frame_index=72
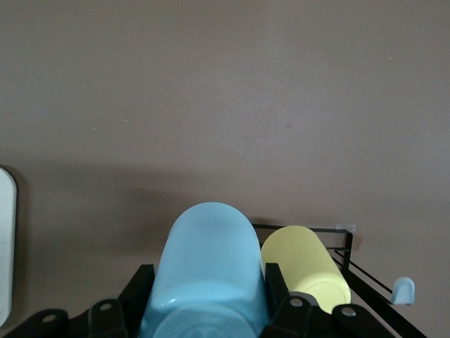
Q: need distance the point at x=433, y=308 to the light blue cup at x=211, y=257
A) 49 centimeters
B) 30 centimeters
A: A) 49 centimeters
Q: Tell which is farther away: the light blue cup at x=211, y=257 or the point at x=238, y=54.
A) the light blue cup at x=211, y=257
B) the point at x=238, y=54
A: B) the point at x=238, y=54
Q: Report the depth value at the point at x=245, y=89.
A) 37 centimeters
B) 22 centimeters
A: A) 37 centimeters
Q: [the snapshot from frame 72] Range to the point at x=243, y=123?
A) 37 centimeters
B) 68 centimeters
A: A) 37 centimeters
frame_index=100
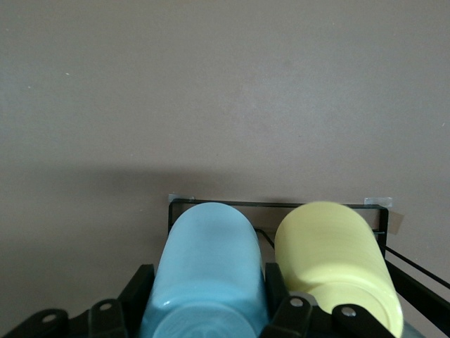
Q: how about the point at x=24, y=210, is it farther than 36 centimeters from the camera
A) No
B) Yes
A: A) No
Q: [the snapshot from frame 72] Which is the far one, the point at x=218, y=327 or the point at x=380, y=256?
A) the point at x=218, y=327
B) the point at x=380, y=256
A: B) the point at x=380, y=256
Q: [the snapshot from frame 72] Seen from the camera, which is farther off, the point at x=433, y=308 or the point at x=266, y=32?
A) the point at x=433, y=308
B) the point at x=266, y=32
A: A) the point at x=433, y=308
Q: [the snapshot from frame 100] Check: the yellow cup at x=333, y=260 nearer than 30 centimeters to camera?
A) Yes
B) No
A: A) Yes
